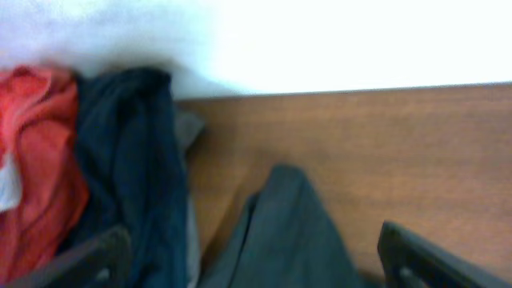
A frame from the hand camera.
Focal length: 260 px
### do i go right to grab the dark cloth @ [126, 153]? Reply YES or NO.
NO

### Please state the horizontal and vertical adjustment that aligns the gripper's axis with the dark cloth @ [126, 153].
left 10.3 cm / down 2.4 cm

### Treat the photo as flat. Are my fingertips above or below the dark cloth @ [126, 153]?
below

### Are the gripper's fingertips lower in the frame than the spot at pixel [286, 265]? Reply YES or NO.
NO

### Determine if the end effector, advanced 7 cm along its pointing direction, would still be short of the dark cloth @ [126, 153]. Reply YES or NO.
YES

